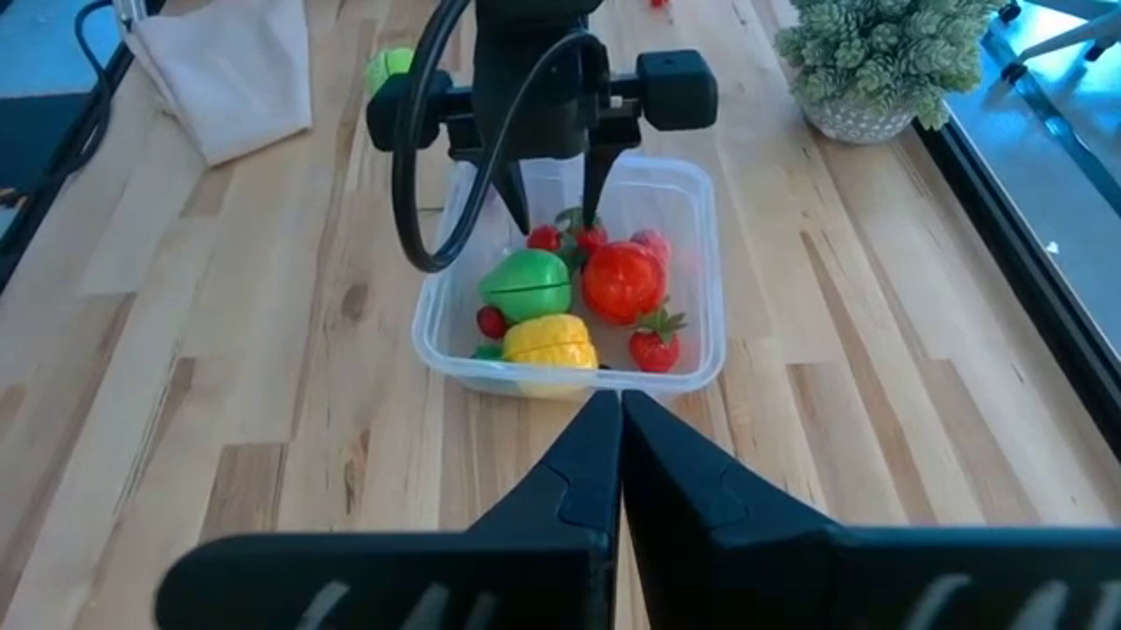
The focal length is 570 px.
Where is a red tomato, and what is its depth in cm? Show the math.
Location: (624, 272)
Opposite edges: (582, 283), (664, 283)
Span in the image = 664 − 582 = 82 px
Actual span ≈ 5.3 cm
Depth = focal length × actual span / span in the image = 570 × 5.3 / 82 = 36.8 cm
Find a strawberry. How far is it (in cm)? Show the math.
Location: (655, 343)
Opposite edges: (632, 334), (678, 344)
Span in the image = √((678 − 632)² + (344 − 334)²) = 47 px
Actual span ≈ 3.0 cm
Depth = focal length × actual span / span in the image = 570 × 3.0 / 47 = 36.4 cm
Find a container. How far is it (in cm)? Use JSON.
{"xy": [659, 189], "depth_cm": 39.2}
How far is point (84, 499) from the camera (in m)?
0.32
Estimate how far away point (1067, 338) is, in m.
0.37
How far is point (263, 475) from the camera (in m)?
0.33
